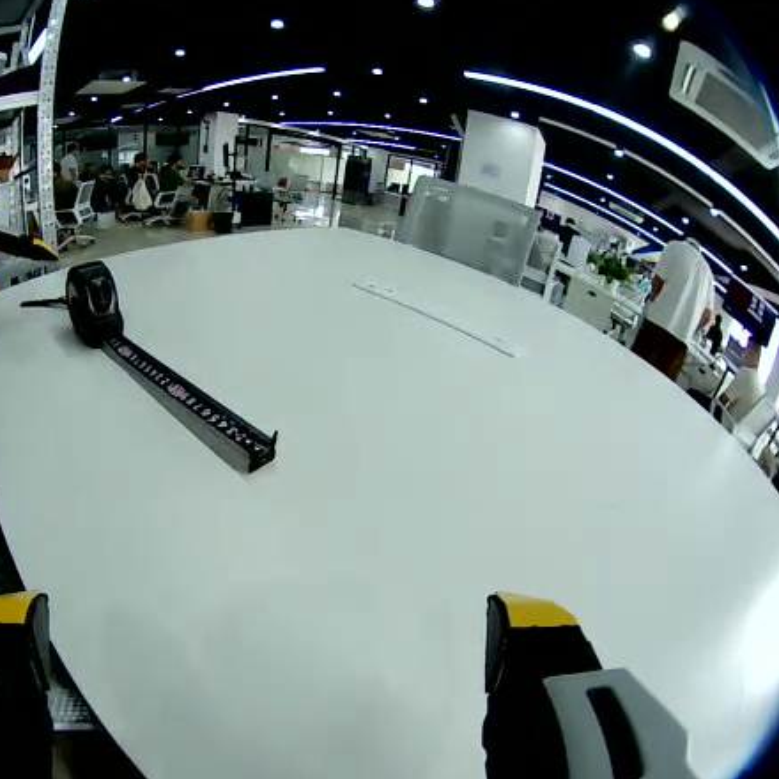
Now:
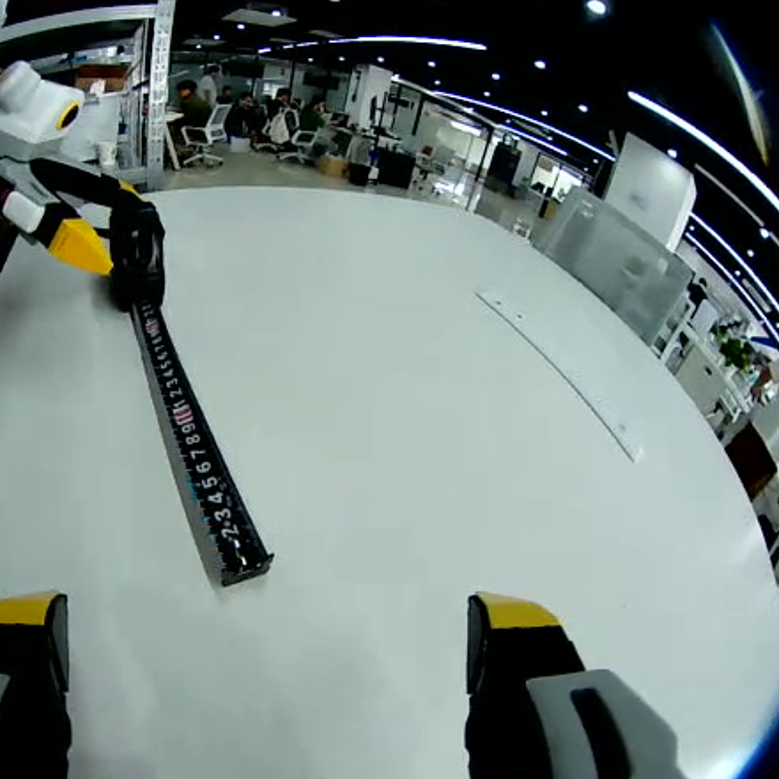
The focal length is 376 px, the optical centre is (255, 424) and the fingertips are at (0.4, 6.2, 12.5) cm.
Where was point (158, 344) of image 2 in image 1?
[136, 360]
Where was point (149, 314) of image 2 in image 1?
[118, 344]
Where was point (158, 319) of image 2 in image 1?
[128, 344]
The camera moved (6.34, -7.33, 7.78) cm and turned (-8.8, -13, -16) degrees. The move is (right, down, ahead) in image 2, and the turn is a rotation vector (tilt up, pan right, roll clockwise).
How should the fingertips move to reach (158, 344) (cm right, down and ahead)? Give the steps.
Same point in image 1: (136, 360)
Lens distortion: small
Without the rotation = (136, 360) rotated by (8.8, 13, 16) degrees = (251, 284)
Parallax in x = 251 − 158 = 93 px
Pixels from centre = 251 − 255 = -4 px
Depth = (focal length × move right − pixels from centre × move ahead) / parallax = (376 × 6.34 − (-4) × 7.78) / 93 = (2383.84 − (-31.12)) / 93 = 2414.96 / 93 = 26.0 cm
Right of the camera ≈ -7.0 cm
Down from the camera ≈ -5.7 cm
Offset = (right, down, depth) − fingertips = (-7.0, -5.7, 26.0) − (0.4, 6.2, 12.5) = (-7.4, -11.9, 13.5) cm
If I closed now, would that point be between the fingertips? no
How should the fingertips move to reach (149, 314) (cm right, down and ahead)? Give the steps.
Same point in image 1: (118, 344)
Lens distortion: small
Without the rotation = (118, 344) rotated by (8.8, 13, 16) degrees = (238, 263)
Parallax in x = 238 − 149 = 89 px
Pixels from centre = 238 − 255 = -17 px
Depth = (focal length × move right − pixels from centre × move ahead) / parallax = (376 × 6.34 − (-17) × 7.78) / 89 = (2383.84 − (-132.26)) / 89 = 2516.1 / 89 = 28.3 cm
Right of the camera ≈ -8.5 cm
Down from the camera ≈ -8.8 cm
Offset = (right, down, depth) − fingertips = (-8.5, -8.8, 28.3) − (0.4, 6.2, 12.5) = (-8.9, -15.0, 15.8) cm
If I closed now, would that point be between the fingertips? no
